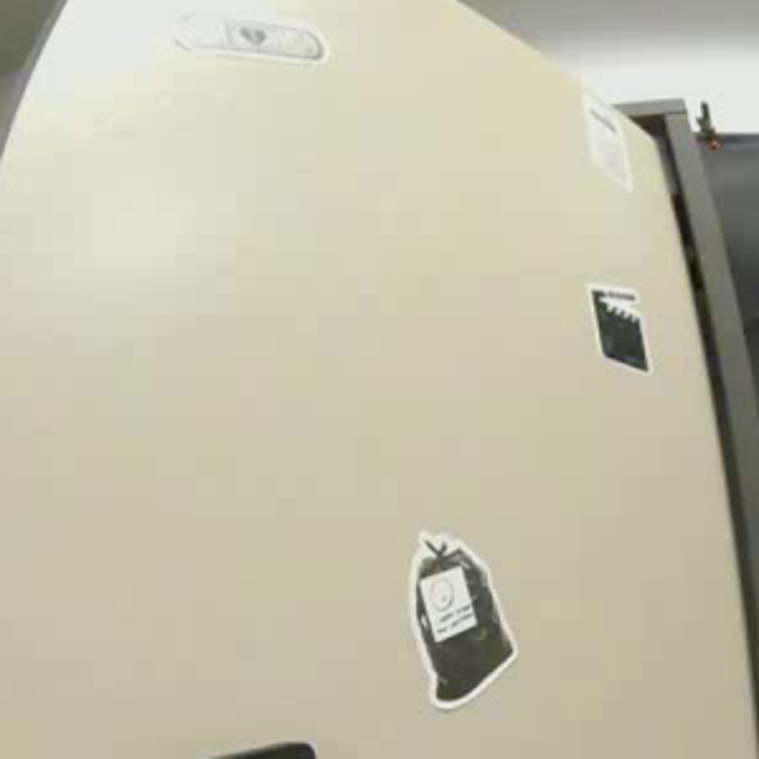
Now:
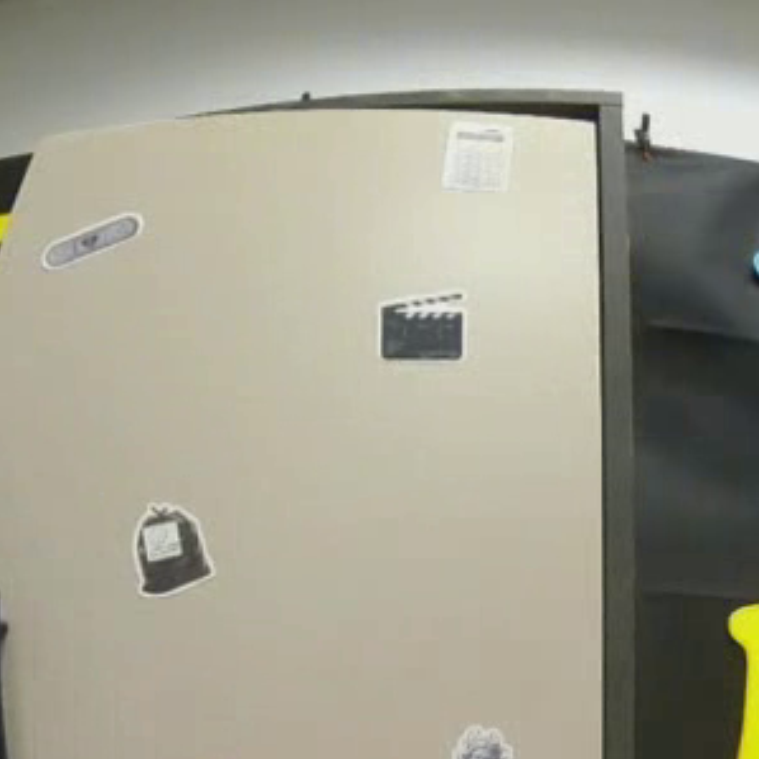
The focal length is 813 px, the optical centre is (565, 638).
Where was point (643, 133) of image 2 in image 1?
[706, 121]
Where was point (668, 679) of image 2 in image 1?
out of view
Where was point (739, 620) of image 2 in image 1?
out of view
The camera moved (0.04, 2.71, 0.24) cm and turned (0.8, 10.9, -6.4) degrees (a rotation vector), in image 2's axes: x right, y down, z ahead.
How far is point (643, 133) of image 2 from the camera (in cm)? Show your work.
Same point in image 1: (706, 121)
Lens distortion: too large to triangulate
Depth ≈ 95.6 cm
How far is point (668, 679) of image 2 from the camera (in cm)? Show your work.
Same point in image 1: out of view, so can't triangulate
Depth ≈ 97.7 cm
